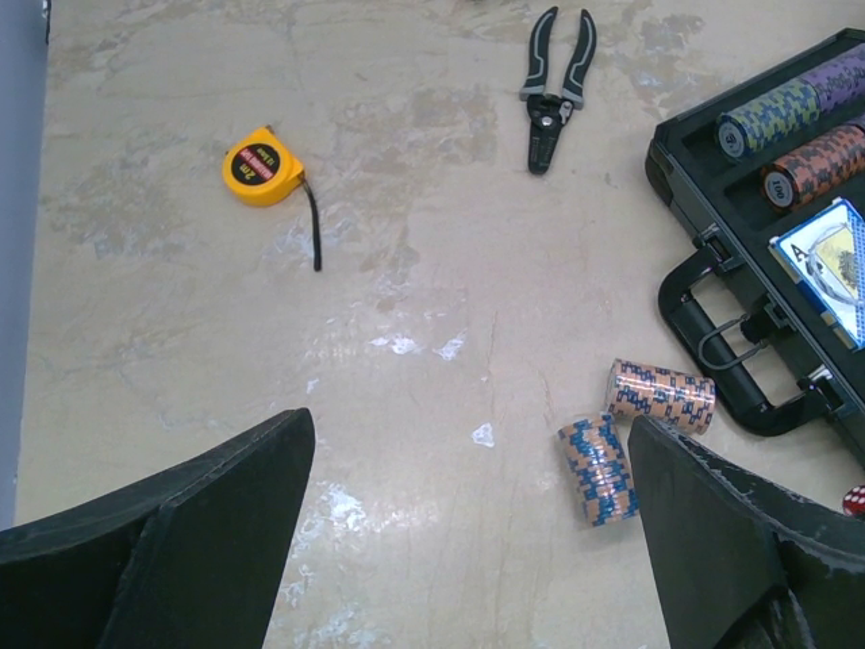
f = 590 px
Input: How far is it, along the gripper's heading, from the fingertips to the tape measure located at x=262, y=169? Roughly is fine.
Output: About 33 cm along the axis.
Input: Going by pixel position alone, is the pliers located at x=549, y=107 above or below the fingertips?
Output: The pliers located at x=549, y=107 appears above the fingertips in the shot.
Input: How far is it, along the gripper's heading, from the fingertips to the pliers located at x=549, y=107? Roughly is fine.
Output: About 40 cm along the axis.
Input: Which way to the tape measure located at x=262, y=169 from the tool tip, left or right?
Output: Left, I think.
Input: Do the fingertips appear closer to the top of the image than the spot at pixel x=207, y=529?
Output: Yes.
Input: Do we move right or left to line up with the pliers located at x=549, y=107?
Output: Right, no doubt.
